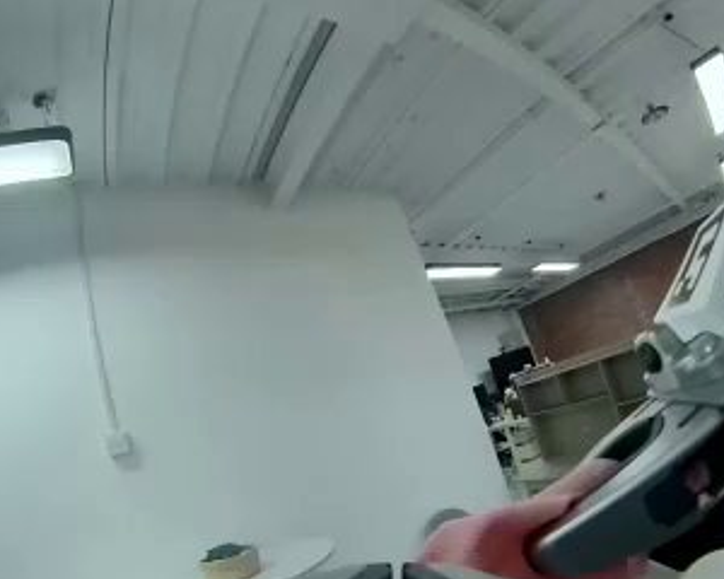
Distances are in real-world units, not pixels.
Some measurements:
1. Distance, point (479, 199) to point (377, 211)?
It comes to 113.0 centimetres.
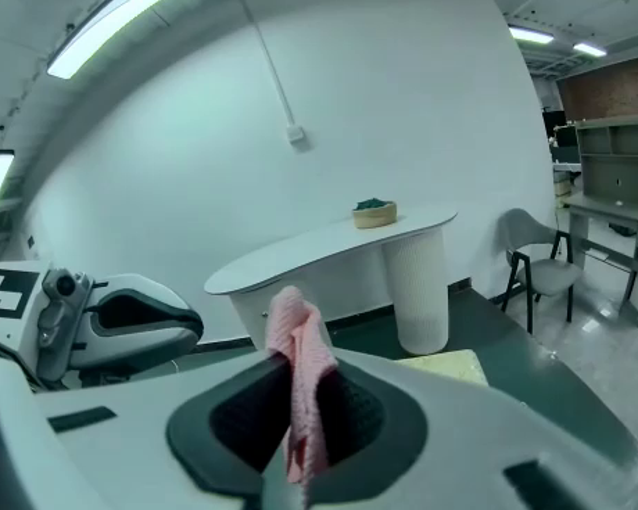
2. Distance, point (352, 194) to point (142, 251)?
It comes to 163.0 centimetres.
